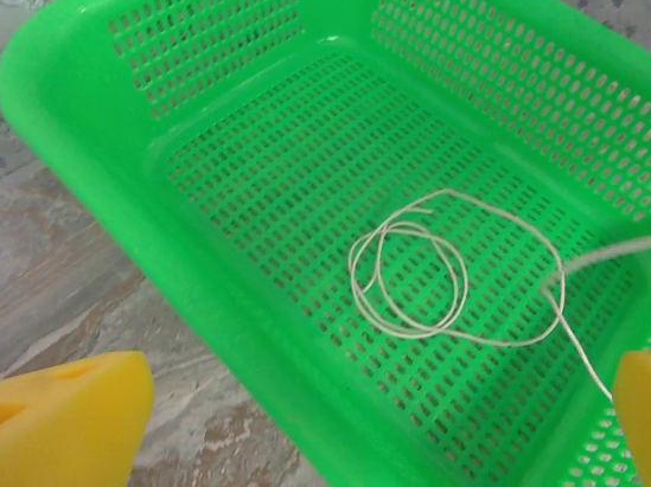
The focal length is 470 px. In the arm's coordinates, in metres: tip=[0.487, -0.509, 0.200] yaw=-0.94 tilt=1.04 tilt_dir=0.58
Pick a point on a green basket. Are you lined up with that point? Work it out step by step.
Green basket: at (227, 26)
Where the gripper would land if lowered straight down: (363, 430)
Offset right in the picture ≈ -0.096 m
Offset up in the picture ≈ 0.251 m
Picture right, in the arm's axes = (cos(yaw), sin(yaw)) = (cos(-0.94), sin(-0.94)) = (0.590, -0.808)
Picture up, in the arm's axes = (-sin(yaw), cos(yaw)) = (0.808, 0.590)
Move = offset right × picture right + offset up × picture up = -0.096 × (0.590, -0.808) + 0.251 × (0.808, 0.590) = (0.146, 0.226) m
Goal = tip + move = (0.487, -0.509) + (0.146, 0.226) = (0.633, -0.283) m
Distance to move = √(0.146² + 0.226²) = 0.269 m
Lined up (within 0.02 m)? 0.269 ≥ 0.02, so no
